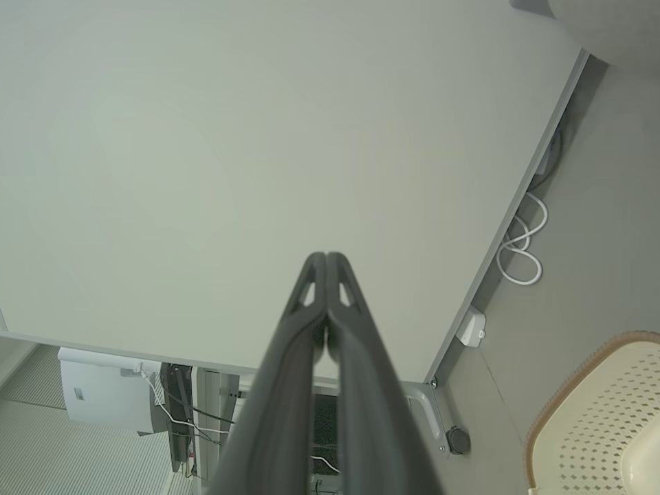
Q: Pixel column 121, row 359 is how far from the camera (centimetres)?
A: 106.8 centimetres
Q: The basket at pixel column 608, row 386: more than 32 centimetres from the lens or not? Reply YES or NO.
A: YES
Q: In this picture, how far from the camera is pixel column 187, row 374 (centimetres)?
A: 108.5 centimetres
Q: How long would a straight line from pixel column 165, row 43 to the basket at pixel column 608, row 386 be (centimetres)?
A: 81.9 centimetres
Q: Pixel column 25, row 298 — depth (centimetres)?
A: 81.6 centimetres
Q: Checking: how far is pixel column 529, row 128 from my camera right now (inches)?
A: 24.9 inches
